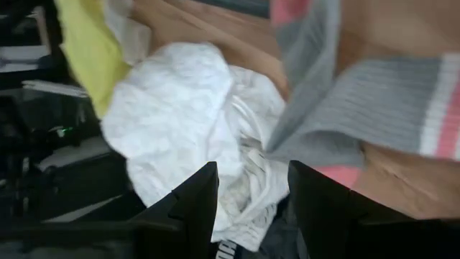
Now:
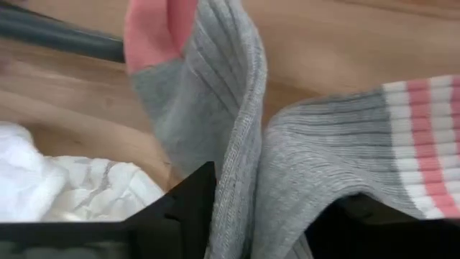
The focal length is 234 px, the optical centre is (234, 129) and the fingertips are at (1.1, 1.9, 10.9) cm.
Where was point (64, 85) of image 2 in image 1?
[235, 23]
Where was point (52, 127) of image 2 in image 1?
[228, 47]
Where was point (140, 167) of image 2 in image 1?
[271, 78]
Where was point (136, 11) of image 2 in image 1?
out of view
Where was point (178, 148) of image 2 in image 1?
[293, 72]
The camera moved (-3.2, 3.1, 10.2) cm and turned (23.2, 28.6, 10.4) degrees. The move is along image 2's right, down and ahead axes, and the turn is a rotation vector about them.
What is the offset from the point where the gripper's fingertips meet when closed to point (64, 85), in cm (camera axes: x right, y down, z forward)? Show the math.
Same point in image 1: (235, 23)
Lens distortion: small
With the camera's turn undone = (235, 23) rotated by (-23.2, -28.6, -10.4) degrees = (100, 131)
Parallax in y = 131 - 85 = 46 px
Pixels from centre = 131 - 129 = 2 px
Depth = (focal length * move down - pixels from centre * move ahead) / parallax = (234 * 3.1 - 2 * 10.2) / 46 = (725.4 - 20.4) / 46 = 705 / 46 = 15.3 cm
Right of the camera: about -11.3 cm
Down from the camera: about -2.9 cm
From the fingertips = (right, down, depth) - fingertips = (-11.3, -2.9, 15.3) - (1.1, 1.9, 10.9) = (-12.4, -4.8, 4.4) cm
If I closed now, would that point be between the fingertips? no
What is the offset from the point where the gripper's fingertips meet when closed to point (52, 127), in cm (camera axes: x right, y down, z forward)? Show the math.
Same point in image 1: (228, 47)
Lens distortion: small
With the camera's turn undone = (228, 47) rotated by (-23.2, -28.6, -10.4) degrees = (94, 156)
Parallax in x = 94 - 52 = 42 px
Pixels from centre = 94 - 234 = -140 px
Depth = (focal length * move right - pixels from centre * move ahead) / parallax = (234 * (-3.2) - (-140) * 10.2) / 42 = (-748.8 - (-1428)) / 42 = 679.2 / 42 = 16.2 cm
Right of the camera: about -12.8 cm
Down from the camera: about -0.2 cm
From the fingertips = (right, down, depth) - fingertips = (-12.8, -0.2, 16.2) - (1.1, 1.9, 10.9) = (-13.9, -2.1, 5.3) cm
If I closed now, would that point be between the fingertips? no
